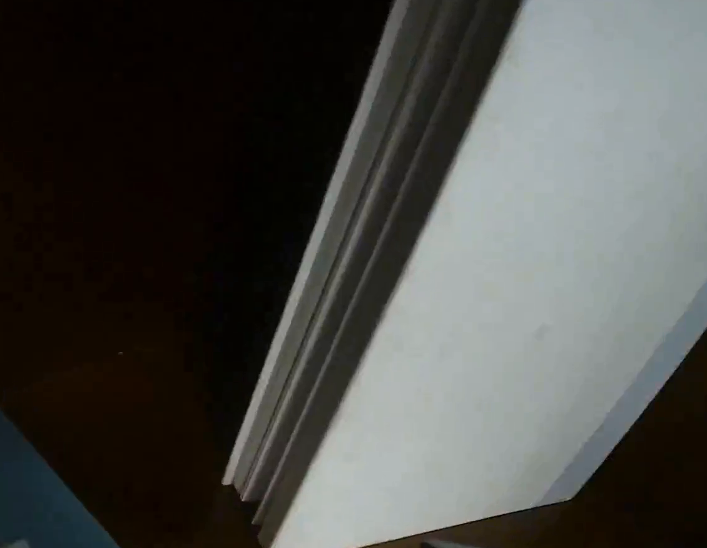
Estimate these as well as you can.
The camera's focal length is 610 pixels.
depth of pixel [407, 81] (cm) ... 16.5
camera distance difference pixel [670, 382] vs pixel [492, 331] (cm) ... 11.6
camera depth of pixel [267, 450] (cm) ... 21.7
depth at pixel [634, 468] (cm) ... 32.9
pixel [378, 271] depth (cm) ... 17.1
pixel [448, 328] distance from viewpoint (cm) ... 18.6
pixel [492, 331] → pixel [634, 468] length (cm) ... 18.8
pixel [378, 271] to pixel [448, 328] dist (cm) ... 3.1
